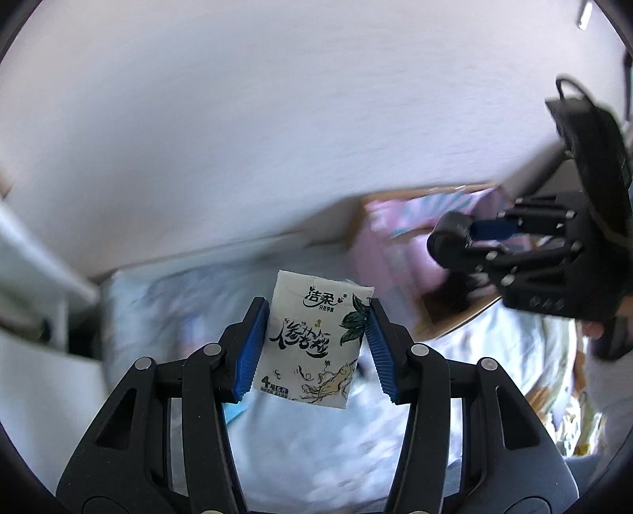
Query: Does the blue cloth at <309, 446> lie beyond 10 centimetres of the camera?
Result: Yes
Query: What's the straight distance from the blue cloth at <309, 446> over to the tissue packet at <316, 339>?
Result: 24.3 centimetres
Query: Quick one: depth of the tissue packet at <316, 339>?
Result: 10.6 centimetres
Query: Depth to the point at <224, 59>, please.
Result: 9.8 centimetres
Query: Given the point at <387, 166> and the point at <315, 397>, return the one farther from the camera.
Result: The point at <387, 166>
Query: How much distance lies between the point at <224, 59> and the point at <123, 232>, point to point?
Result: 18.8 centimetres
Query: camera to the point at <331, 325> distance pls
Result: 10.8 centimetres
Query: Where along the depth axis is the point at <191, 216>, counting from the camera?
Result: 21.0 centimetres
